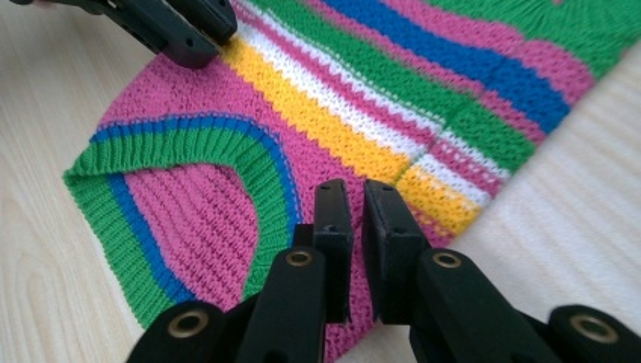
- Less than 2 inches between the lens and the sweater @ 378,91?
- No.
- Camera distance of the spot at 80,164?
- 6.5 inches.
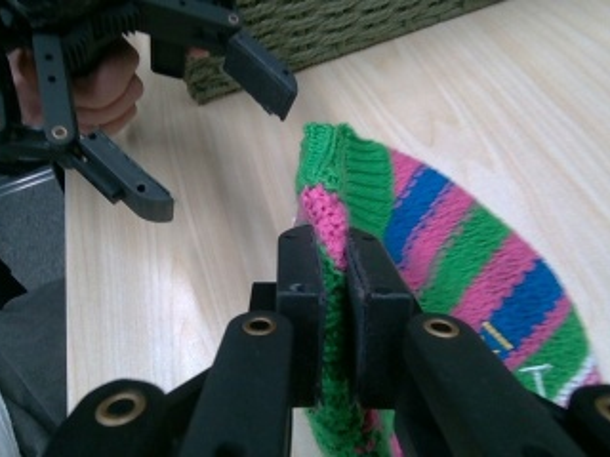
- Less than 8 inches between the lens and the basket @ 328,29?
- No.
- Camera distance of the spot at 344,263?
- 3.8 inches.
